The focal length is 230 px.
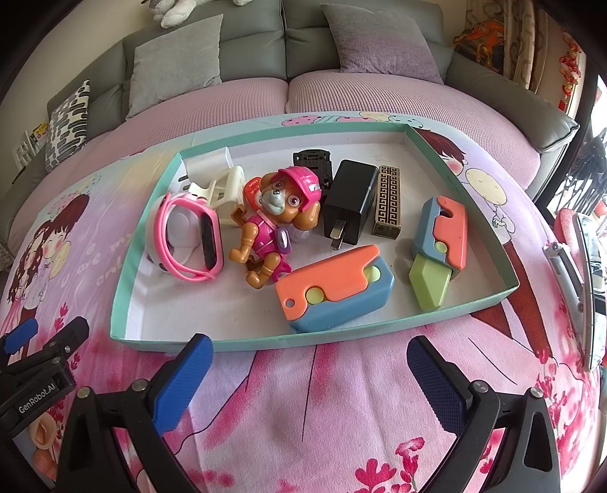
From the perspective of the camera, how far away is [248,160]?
24.5 centimetres

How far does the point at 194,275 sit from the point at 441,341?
177mm

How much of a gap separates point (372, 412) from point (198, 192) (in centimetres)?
21.0

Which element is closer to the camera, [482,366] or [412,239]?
[482,366]

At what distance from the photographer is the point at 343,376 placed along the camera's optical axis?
0.126 metres

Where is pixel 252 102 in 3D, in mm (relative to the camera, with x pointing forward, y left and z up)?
(428, 126, 382)

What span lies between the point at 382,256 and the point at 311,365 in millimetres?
91

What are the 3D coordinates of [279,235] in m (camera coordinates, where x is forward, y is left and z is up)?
(0.141, 0.017, 0.020)

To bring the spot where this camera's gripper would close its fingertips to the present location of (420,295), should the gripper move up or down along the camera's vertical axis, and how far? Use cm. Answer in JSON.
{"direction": "up", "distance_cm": 1.9}

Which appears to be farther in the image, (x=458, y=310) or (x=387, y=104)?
(x=387, y=104)

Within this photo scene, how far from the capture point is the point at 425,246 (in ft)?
0.478

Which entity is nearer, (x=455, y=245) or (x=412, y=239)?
(x=455, y=245)

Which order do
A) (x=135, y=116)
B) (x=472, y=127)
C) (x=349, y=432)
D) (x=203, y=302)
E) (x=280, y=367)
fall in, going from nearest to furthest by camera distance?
(x=349, y=432) < (x=280, y=367) < (x=203, y=302) < (x=472, y=127) < (x=135, y=116)

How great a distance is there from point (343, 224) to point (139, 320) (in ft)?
0.565

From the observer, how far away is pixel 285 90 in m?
0.606

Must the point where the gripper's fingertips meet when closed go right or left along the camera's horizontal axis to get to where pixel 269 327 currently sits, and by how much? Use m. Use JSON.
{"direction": "left", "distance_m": 0.025}

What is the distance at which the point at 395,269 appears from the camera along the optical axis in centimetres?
15.8

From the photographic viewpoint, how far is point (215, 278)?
0.538ft

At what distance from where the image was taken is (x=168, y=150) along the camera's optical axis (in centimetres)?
29.8

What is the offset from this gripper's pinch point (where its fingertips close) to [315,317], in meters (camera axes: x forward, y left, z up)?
(-0.003, -0.003, 0.009)

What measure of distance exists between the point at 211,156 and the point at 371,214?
15.2 centimetres

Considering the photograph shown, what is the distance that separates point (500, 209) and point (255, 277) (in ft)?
0.816

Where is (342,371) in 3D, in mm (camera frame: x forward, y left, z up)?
(128, -21, -61)

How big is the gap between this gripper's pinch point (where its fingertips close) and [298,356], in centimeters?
1.9

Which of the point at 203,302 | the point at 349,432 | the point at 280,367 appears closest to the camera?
the point at 349,432

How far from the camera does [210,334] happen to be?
0.470 ft

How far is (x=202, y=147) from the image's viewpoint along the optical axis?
0.764ft
